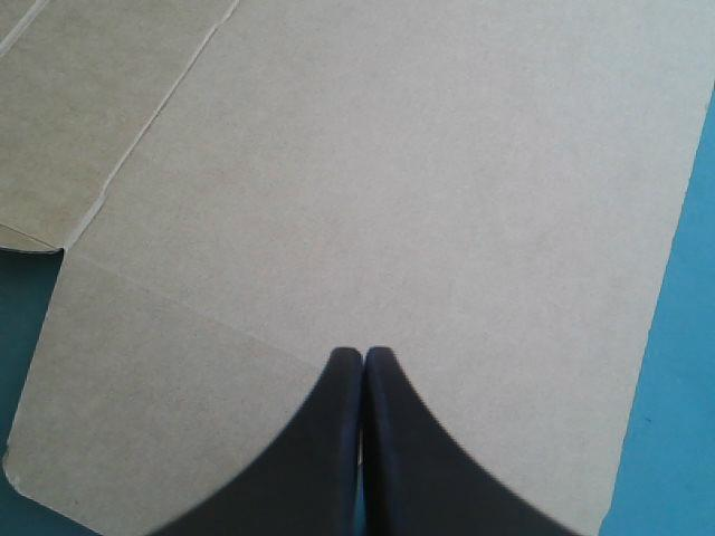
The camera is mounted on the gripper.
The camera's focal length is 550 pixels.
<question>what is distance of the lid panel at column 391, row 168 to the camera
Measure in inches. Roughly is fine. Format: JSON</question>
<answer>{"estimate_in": 12}</answer>
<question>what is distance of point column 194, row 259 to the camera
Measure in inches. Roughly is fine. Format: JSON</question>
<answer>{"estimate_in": 11}</answer>
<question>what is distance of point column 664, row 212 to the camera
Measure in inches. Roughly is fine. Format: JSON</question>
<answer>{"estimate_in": 12}</answer>
